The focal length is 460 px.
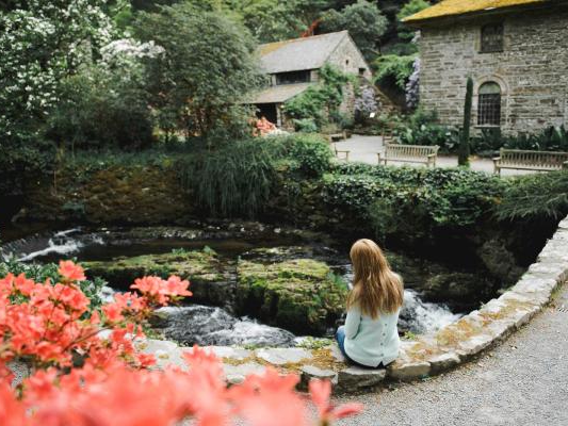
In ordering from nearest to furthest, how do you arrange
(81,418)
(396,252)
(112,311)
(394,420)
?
(81,418), (112,311), (394,420), (396,252)

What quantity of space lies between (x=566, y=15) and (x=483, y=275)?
11.7m

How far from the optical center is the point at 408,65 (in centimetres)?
2707

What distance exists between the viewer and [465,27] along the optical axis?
18.2m

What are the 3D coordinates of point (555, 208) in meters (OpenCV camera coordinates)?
(5.45, -0.10, 9.44)

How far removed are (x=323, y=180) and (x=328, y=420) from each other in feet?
39.0

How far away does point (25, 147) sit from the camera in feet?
45.2

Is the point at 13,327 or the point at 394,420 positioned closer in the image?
the point at 13,327

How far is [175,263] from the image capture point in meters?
9.42

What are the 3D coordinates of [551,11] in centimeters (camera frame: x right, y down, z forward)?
(934, -706, 1643)

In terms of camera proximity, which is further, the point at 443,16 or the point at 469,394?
the point at 443,16

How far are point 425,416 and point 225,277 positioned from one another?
5510 millimetres

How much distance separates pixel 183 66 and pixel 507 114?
12210 millimetres

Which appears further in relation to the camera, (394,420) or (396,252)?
(396,252)

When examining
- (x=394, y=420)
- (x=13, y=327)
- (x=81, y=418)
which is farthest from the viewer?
(x=394, y=420)

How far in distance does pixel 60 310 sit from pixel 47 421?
1278 mm

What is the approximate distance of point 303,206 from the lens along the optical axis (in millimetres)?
13242

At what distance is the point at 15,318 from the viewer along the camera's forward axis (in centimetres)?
199

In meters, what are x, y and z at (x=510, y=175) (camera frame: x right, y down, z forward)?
(5.85, -0.98, 12.09)

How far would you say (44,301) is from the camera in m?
2.32

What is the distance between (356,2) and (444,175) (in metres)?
30.9

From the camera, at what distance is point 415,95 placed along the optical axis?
23.1 m

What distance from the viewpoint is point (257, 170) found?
44.2 feet
